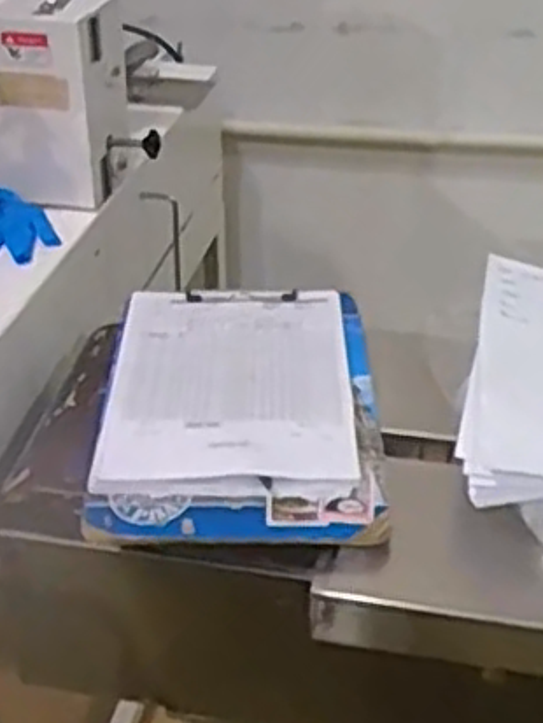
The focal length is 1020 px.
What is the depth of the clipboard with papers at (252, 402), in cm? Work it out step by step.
Opposite edges: (96, 442), (382, 443)
Physical size ≈ 26.2 cm
Size in the image = √((382 - 96)² + (443 - 442)²) = 286 px
Distance from the camera = focal length × physical size / size in the image = 1020 × 26.2 / 286 = 93.4 cm
